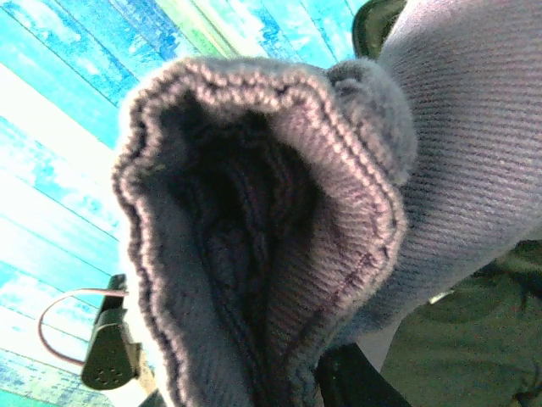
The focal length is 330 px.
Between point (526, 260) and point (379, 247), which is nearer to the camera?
point (379, 247)

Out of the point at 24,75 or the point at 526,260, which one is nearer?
the point at 526,260

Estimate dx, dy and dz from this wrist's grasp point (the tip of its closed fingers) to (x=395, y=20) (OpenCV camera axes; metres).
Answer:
(0.171, -0.282, 0.359)

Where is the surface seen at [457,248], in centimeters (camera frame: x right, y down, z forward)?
(4.9, 1.2, 8.6)

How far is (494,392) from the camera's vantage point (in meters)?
0.375

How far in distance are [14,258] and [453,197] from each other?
859 millimetres

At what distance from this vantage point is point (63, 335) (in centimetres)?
77.6

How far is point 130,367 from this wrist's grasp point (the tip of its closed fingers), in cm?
44.0

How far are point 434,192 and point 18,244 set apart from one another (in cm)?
84.6

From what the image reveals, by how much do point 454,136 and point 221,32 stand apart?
87.7cm

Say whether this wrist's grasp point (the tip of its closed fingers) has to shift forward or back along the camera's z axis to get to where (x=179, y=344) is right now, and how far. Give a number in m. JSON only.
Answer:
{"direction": "back", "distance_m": 0.036}

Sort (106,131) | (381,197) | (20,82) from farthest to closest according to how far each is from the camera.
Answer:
1. (106,131)
2. (20,82)
3. (381,197)

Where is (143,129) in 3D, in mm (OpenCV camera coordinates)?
(-22, -12, 56)

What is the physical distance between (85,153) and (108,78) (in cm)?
17.3

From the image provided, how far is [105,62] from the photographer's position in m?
0.722

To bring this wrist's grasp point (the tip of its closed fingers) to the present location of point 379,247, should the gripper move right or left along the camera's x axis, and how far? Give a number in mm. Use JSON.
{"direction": "right", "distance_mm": 21}

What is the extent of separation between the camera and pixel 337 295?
0.235ft

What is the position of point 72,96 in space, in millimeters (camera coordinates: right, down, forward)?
(-423, -224, 700)

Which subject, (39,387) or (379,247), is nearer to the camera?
(379,247)

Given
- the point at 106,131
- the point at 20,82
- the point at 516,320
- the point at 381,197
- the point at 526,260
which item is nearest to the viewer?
the point at 381,197

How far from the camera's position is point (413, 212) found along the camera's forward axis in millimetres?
85

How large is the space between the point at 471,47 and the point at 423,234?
2.08 inches

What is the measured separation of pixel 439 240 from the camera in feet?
0.279

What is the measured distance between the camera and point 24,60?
64.8 centimetres

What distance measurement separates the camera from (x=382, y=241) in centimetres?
7.0

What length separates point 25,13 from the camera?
0.637m
